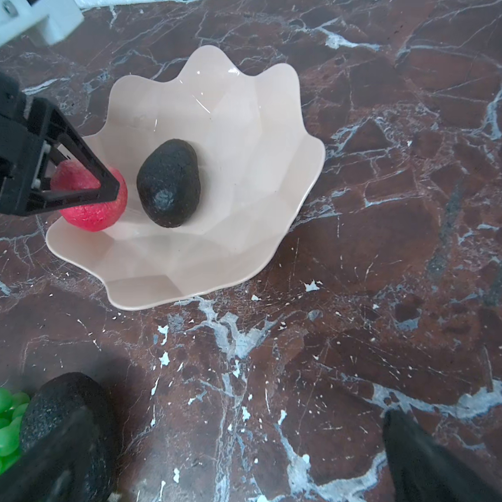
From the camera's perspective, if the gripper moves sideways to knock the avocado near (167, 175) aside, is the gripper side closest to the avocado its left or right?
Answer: left
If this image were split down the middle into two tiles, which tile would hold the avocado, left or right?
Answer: left
